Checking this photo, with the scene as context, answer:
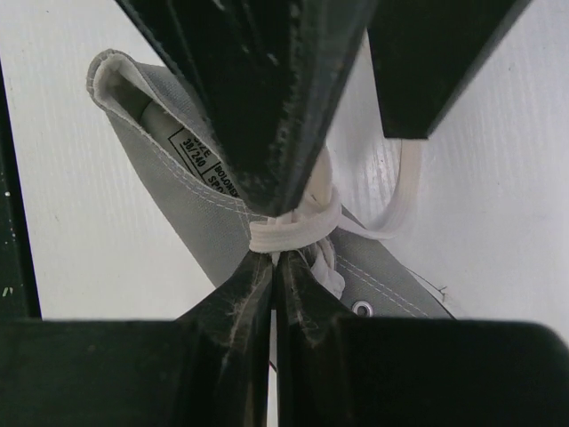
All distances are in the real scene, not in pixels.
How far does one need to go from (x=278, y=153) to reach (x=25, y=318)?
0.232 metres

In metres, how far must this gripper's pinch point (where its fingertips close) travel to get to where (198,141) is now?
0.055

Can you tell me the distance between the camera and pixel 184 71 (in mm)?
64

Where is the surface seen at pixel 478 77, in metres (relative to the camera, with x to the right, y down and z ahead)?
(0.098, -0.068, 0.192)

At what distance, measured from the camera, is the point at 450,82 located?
0.088m

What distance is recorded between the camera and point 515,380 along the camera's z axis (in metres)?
0.031

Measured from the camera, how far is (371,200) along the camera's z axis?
7.94 inches

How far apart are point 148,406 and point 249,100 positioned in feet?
0.160

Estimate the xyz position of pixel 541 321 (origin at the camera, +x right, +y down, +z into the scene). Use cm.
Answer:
(13.2, 5.5, 19.6)

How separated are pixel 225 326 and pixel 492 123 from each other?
17.8 centimetres

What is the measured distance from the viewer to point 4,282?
0.227 metres

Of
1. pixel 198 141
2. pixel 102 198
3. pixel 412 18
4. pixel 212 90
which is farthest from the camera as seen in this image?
pixel 102 198

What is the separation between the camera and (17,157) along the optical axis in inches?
8.73

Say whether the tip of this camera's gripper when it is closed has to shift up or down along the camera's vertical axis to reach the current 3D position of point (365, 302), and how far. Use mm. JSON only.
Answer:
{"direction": "down", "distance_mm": 20}

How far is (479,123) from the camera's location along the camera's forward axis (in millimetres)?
193

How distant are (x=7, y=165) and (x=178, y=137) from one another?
141 mm

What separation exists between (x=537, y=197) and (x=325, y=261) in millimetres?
123

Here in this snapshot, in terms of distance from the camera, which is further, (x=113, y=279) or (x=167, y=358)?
(x=113, y=279)

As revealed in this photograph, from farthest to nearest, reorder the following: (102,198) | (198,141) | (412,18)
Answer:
(102,198) → (198,141) → (412,18)

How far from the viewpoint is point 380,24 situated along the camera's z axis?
9.1 cm

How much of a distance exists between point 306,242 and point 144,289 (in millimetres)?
131

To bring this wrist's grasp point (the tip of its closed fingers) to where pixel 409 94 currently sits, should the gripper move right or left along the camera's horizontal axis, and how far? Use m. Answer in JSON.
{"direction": "right", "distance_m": 0.035}

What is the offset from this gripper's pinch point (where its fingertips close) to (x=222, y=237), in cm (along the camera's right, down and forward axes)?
(-2.2, -0.8, 1.3)

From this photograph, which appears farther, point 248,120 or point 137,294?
point 137,294

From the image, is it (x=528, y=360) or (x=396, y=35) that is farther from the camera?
(x=396, y=35)

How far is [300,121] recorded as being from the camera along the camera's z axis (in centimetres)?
6.5

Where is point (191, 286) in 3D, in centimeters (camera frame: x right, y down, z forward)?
(-5.2, 4.1, 21.6)
